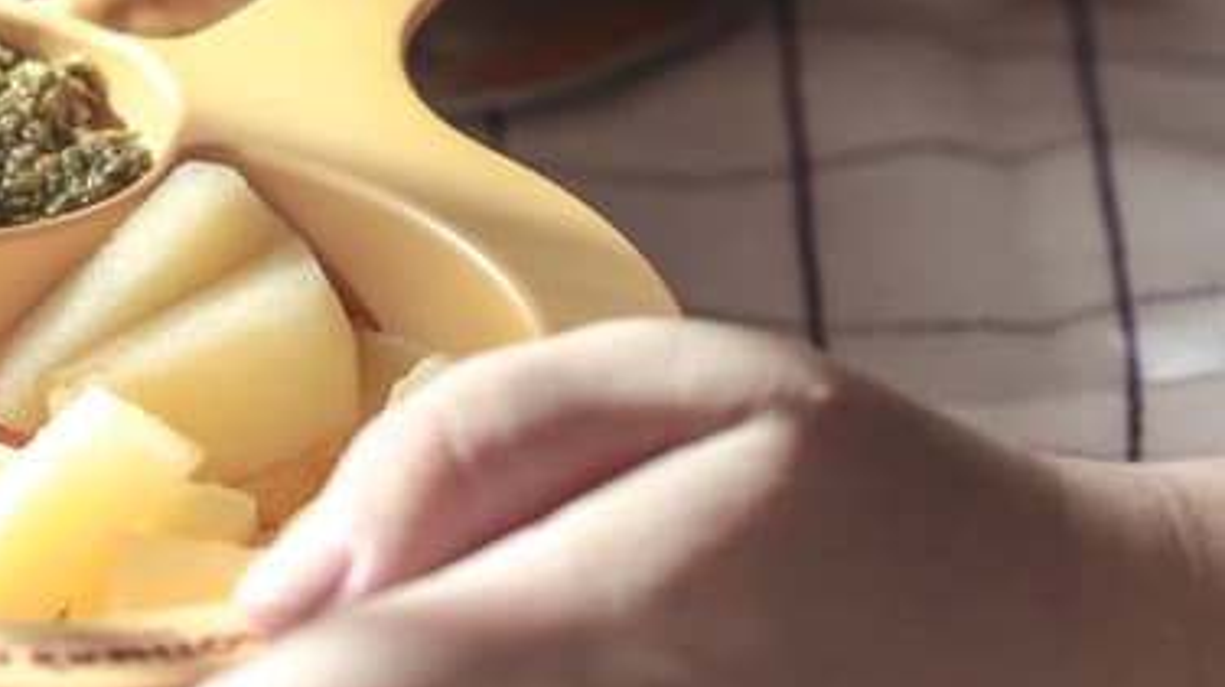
From this vantage point, how far off is the diced pear chunk at (239, 366)? -> 63.7 centimetres.
